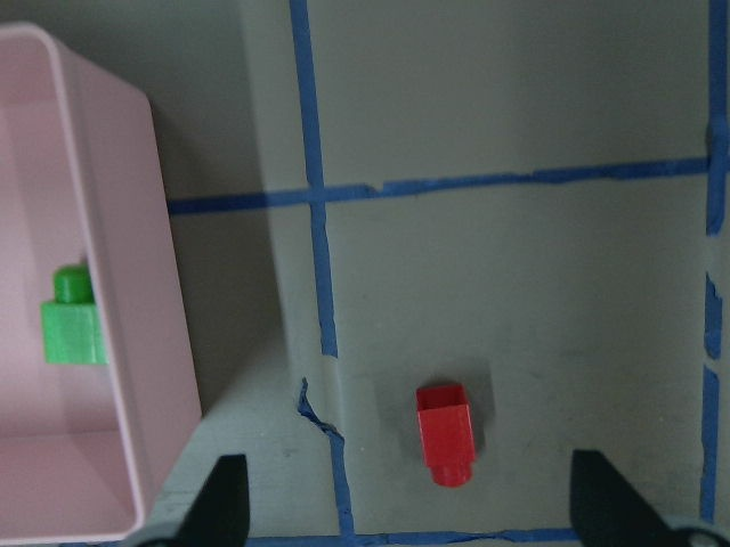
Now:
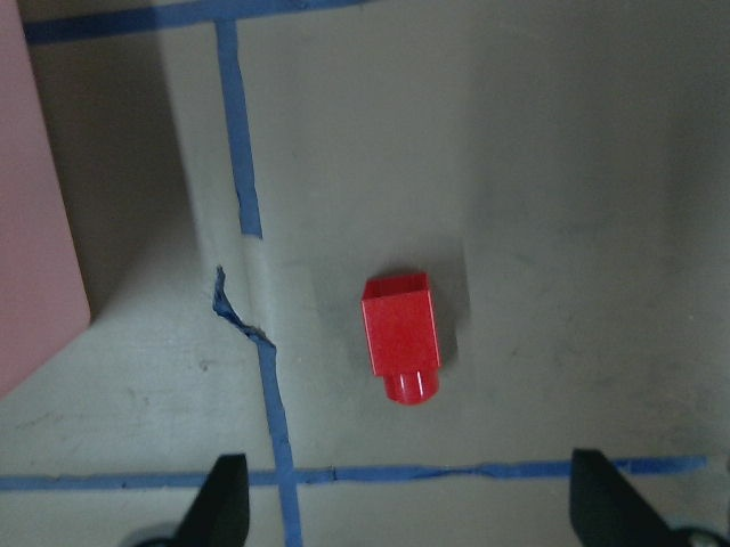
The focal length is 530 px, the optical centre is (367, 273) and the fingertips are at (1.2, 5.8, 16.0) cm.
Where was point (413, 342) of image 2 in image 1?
[455, 443]
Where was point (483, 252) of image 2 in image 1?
[504, 370]
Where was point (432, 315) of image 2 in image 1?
[470, 423]
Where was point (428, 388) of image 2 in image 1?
[465, 475]
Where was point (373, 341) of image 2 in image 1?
[425, 441]
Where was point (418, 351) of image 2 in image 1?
[458, 449]
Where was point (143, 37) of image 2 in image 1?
[256, 211]
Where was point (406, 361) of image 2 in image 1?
[449, 456]
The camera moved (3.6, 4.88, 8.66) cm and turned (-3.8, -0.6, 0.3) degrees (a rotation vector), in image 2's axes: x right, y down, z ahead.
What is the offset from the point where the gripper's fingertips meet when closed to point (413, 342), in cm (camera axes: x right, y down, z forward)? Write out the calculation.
In image 1: (455, 443)
Lens distortion: small
Corrected for the turn = (455, 443) rotated by (3.8, 0.6, -0.3) degrees = (460, 405)
Parallax in y = 405 − 342 = 63 px
Pixels from centre = 405 − 273 = 132 px
Depth = (focal length × move down − pixels from centre × move ahead) / parallax = (530 × 4.88 − 132 × 8.66) / 63 = (2586.4 − 1143.12) / 63 = 1443.28 / 63 = 22.9 cm
Right of the camera = (x − centre x) × depth / focal length = (413 − 367) × 22.9 / 530 = 2.0 cm
Down from the camera = (y − centre y) × depth / focal length = (342 − 273) × 22.9 / 530 = 3.0 cm
Offset = (right, down, depth) − fingertips = (2.0, 3.0, 22.9) − (1.2, 5.8, 16.0) = (0.8, -2.8, 6.9) cm
Would the fingertips close on that exact spot? no
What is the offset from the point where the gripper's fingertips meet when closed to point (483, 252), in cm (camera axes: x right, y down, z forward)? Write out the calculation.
In image 1: (504, 370)
Lens distortion: small
Corrected for the turn = (504, 370) rotated by (3.8, 0.6, -0.3) degrees = (509, 334)
Parallax in y = 334 − 252 = 82 px
Pixels from centre = 334 − 273 = 61 px
Depth = (focal length × move down − pixels from centre × move ahead) / parallax = (530 × 4.88 − 61 × 8.66) / 82 = (2586.4 − 528.26) / 82 = 2058.14 / 82 = 25.1 cm
Right of the camera = (x − centre x) × depth / focal length = (483 − 367) × 25.1 / 530 = 5.5 cm
Down from the camera = (y − centre y) × depth / focal length = (252 − 273) × 25.1 / 530 = -1.0 cm
Offset = (right, down, depth) − fingertips = (5.5, -1.0, 25.1) − (1.2, 5.8, 16.0) = (4.3, -6.8, 9.1) cm
Would the fingertips close on that exact spot? no
